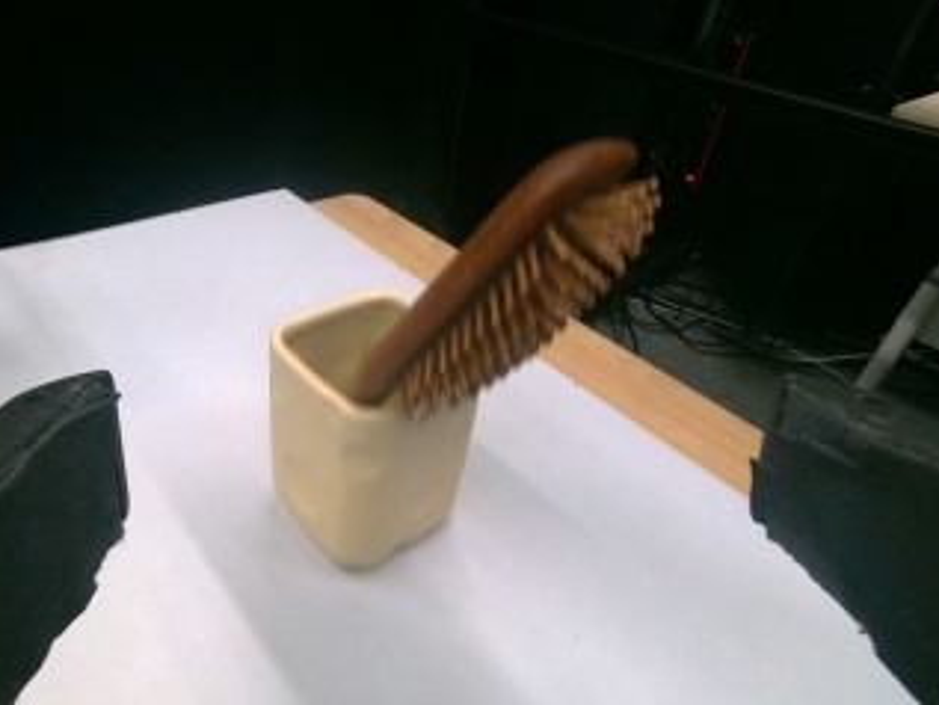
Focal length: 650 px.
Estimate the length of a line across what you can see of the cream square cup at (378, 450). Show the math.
True span ~ 13.1 cm
Endpoints: (290, 321), (432, 529)
Span in pixels = sqrt((432 - 290)**2 + (529 - 321)**2) = 252 px
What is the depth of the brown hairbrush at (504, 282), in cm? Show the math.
True span ~ 4.2 cm
Endpoints: (466, 244), (556, 334)
Span in pixels = sqrt((556 - 466)**2 + (334 - 244)**2) = 127 px
Distance = focal length * true span / span in pixels = 650 * 4.2 / 127 = 21.5 cm
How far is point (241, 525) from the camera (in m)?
0.346
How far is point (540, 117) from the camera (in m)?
1.516
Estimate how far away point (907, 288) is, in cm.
141.6
